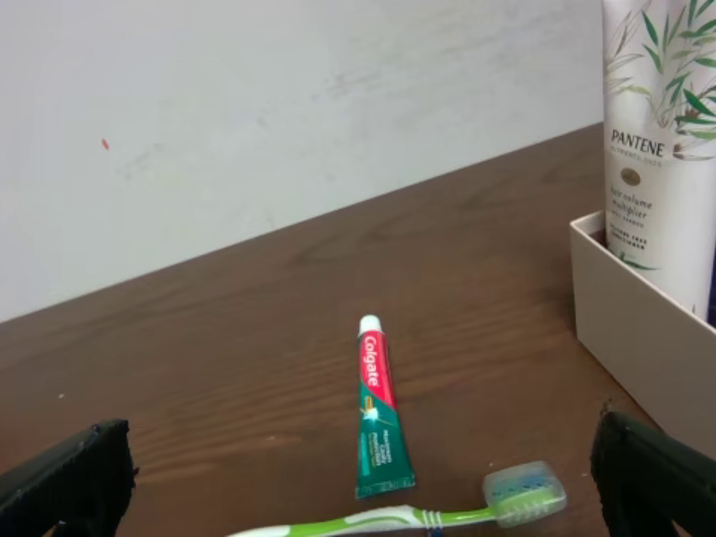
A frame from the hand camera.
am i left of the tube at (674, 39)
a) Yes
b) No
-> a)
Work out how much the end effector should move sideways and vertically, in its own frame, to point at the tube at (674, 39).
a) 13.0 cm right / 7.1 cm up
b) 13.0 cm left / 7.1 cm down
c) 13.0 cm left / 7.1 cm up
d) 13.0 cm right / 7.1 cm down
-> a)
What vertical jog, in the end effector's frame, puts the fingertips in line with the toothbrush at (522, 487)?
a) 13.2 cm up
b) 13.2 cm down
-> b)
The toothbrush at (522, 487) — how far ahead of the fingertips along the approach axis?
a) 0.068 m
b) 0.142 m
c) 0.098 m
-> c)
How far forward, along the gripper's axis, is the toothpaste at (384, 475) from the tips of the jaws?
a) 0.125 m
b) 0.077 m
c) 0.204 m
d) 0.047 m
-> a)
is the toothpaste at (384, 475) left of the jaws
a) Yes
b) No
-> b)
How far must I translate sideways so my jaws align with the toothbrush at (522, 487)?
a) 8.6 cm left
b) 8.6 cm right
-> b)
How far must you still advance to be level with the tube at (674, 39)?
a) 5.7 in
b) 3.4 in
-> a)
